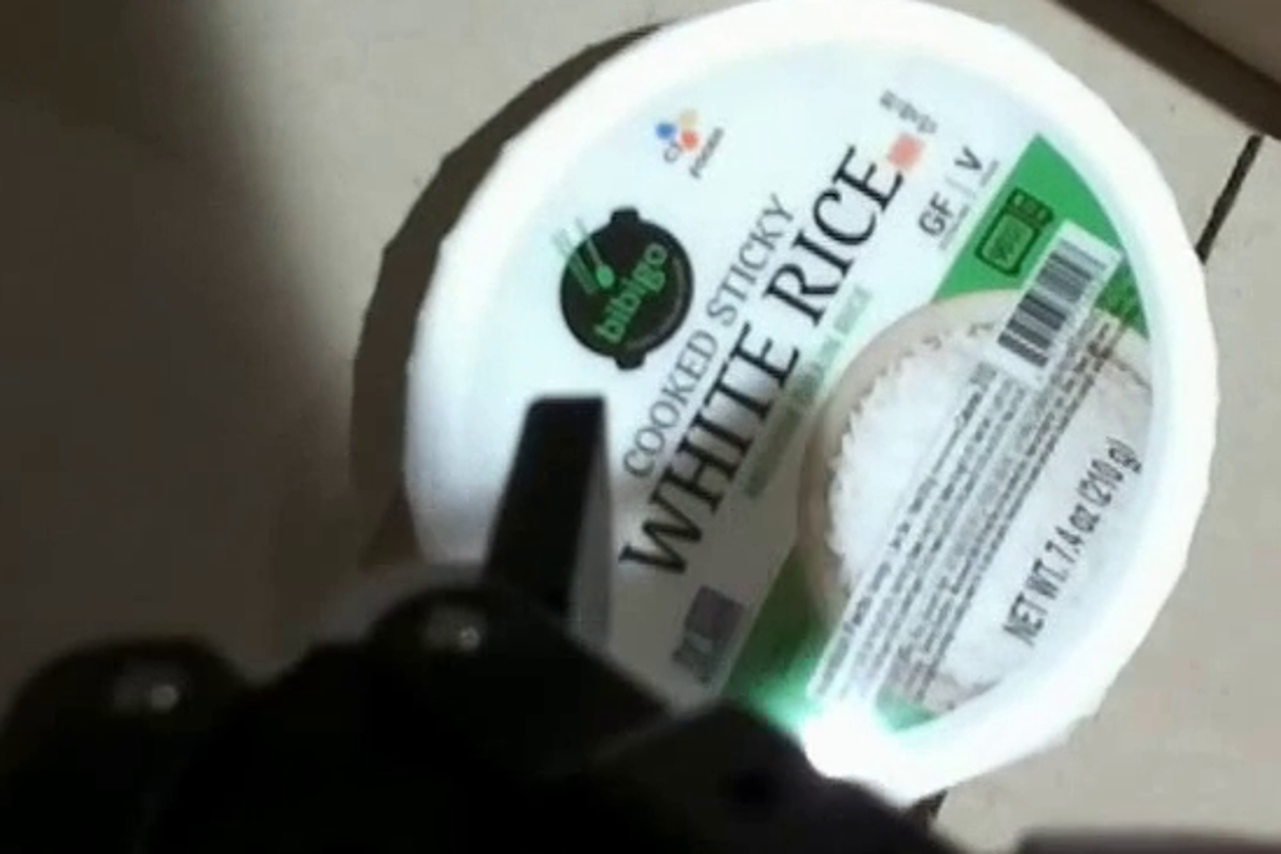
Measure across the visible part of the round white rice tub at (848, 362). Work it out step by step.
Real span ~ 14.3 cm
Edge pixels: (453, 155), (1186, 551)
Span in the image = sqrt((1186 - 453)**2 + (551 - 155)**2) = 833 px
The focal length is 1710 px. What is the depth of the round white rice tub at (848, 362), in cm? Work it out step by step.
Distance from the camera = focal length * real span / span in the image = 1710 * 14.3 / 833 = 29.4 cm
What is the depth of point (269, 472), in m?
0.281
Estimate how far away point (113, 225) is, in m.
0.273
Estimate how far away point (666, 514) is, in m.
0.280
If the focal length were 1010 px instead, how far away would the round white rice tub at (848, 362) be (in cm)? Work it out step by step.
Distance from the camera = focal length * real span / span in the image = 1010 * 14.3 / 833 = 17.3 cm
